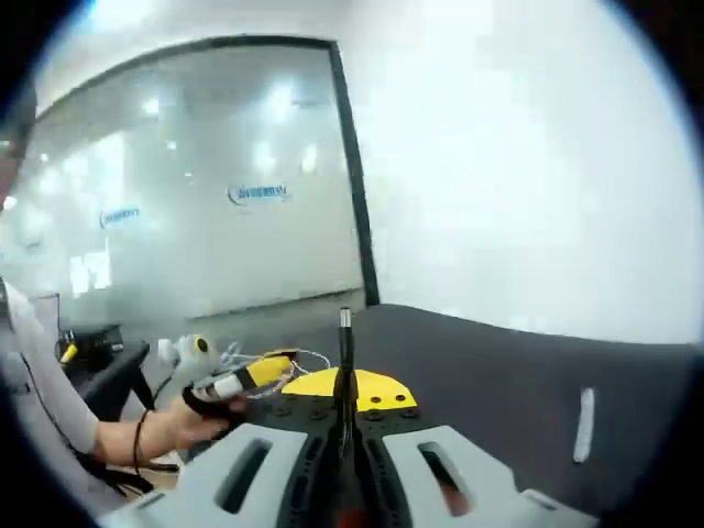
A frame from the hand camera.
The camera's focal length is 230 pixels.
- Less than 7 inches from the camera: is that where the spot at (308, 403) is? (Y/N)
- Y
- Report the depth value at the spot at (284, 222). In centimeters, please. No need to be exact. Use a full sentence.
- The camera sees the spot at (284, 222) at a depth of 92 centimeters.
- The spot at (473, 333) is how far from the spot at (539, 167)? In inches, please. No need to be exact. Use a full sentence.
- A straight line from the spot at (539, 167) to the spot at (473, 333) would be 17 inches long.
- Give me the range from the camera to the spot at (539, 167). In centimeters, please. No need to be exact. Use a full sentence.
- The spot at (539, 167) sits 35 centimeters from the camera.
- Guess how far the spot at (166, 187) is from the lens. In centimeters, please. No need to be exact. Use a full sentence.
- Measured from the camera, the spot at (166, 187) is 70 centimeters away.
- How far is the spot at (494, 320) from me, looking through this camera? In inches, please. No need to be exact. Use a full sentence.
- Seen from the camera, the spot at (494, 320) lies at a depth of 20 inches.
